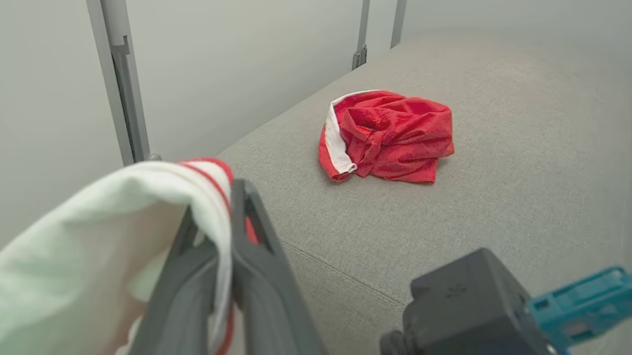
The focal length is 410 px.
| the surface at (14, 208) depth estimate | 0.578 metres |
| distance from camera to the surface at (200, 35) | 0.843 metres |
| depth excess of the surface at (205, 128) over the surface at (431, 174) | 0.406 metres |
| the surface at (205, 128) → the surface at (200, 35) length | 0.227 metres |
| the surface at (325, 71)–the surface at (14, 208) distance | 1.095 metres |
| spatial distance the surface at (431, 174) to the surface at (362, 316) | 0.212 metres |
